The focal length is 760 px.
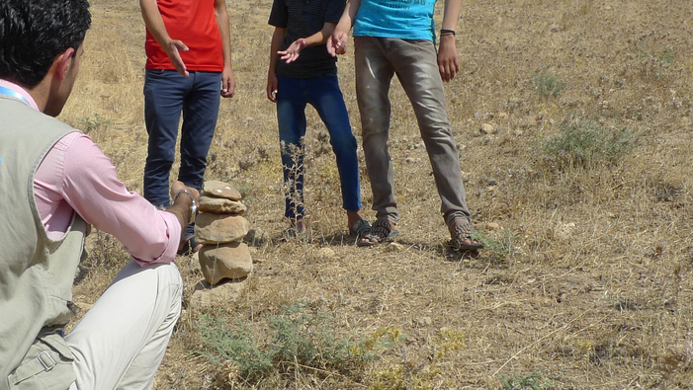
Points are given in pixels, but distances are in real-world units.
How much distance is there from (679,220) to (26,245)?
341 centimetres

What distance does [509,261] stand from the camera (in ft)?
12.6

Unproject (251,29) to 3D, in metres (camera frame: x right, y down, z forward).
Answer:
(-1.45, -2.54, 11.53)

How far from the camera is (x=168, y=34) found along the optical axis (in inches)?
159

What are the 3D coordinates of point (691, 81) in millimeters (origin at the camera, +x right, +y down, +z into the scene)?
(2986, -990, 6731)

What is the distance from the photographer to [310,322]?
3.08 metres

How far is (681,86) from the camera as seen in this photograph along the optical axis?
21.6ft

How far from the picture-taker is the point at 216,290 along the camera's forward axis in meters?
3.75

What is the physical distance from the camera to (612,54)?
827cm

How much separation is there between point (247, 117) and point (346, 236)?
3321 millimetres

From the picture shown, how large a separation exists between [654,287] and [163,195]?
2489mm

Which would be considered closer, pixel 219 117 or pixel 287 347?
pixel 287 347

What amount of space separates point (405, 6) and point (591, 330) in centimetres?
184

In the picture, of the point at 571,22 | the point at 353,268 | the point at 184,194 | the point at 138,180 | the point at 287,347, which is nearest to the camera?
the point at 184,194

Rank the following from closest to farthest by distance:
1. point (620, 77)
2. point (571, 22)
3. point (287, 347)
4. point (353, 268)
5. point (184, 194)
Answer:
point (184, 194), point (287, 347), point (353, 268), point (620, 77), point (571, 22)

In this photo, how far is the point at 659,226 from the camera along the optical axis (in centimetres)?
406

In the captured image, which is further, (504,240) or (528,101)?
(528,101)

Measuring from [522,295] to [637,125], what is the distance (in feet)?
9.42

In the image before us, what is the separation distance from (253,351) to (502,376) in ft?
3.14

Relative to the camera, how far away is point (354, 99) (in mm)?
7776

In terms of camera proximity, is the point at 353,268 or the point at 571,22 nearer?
the point at 353,268

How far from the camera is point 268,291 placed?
372 centimetres

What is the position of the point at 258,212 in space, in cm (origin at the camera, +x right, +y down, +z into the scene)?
(-59, 12, 508)
